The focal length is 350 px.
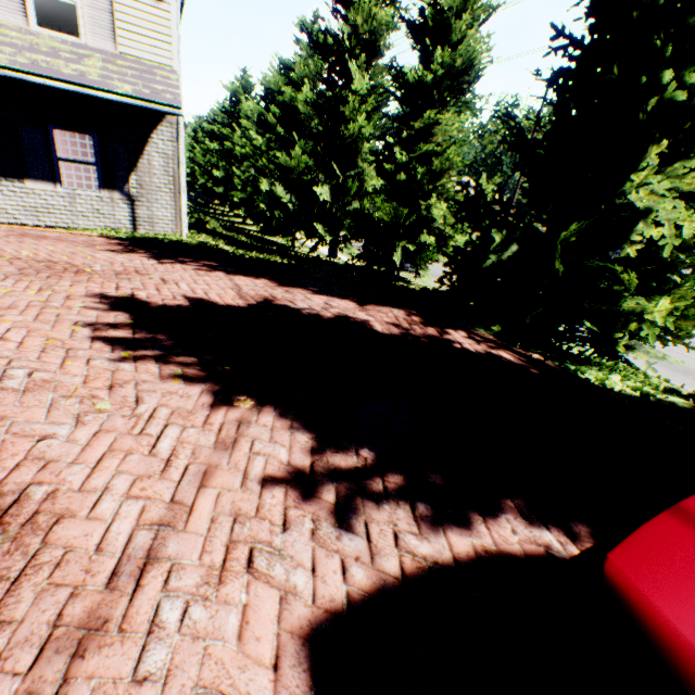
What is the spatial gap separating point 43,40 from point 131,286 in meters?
7.87

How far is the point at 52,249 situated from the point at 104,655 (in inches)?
319

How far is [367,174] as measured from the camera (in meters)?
14.4

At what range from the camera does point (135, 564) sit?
1.85m

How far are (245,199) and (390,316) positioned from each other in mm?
22223

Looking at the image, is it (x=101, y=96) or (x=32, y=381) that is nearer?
(x=32, y=381)

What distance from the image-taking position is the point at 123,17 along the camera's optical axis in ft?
28.8

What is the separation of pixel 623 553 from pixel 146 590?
214 centimetres

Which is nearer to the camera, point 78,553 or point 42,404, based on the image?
point 78,553

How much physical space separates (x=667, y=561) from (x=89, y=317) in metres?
5.24

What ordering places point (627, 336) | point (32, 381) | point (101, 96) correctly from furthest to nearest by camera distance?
point (101, 96) → point (627, 336) → point (32, 381)

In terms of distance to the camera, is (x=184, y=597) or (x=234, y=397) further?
(x=234, y=397)

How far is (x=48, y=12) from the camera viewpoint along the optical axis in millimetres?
13211

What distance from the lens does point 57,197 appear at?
9.62 m

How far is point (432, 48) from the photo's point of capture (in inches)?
383

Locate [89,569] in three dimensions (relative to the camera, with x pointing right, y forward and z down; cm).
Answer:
(-132, 178, 113)

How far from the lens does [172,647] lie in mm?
1606

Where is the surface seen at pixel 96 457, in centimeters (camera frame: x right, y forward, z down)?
(-167, 231, 73)

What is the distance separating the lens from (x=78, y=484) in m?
2.12

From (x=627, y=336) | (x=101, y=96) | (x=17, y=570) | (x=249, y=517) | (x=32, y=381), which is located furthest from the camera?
(x=101, y=96)

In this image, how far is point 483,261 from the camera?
20.6ft

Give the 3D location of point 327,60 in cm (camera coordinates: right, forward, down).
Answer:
(-80, 1377, -1138)

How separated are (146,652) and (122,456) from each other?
1192 millimetres
